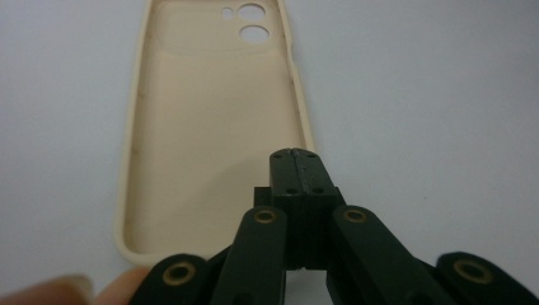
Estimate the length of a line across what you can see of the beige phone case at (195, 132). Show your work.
Actual span ≈ 8.8 cm
Edge pixels: (126, 132), (310, 132)
Span in pixels = 310 - 126 = 184 px
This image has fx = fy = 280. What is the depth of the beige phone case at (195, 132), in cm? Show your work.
Depth = focal length · actual span / span in pixels = 280 · 8.8 / 184 = 13.4 cm
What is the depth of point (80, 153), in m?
0.13
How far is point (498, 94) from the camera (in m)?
0.15
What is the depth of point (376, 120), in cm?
14.2
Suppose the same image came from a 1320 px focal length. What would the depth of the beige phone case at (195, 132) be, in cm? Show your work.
Depth = focal length · actual span / span in pixels = 1320 · 8.8 / 184 = 63.1 cm
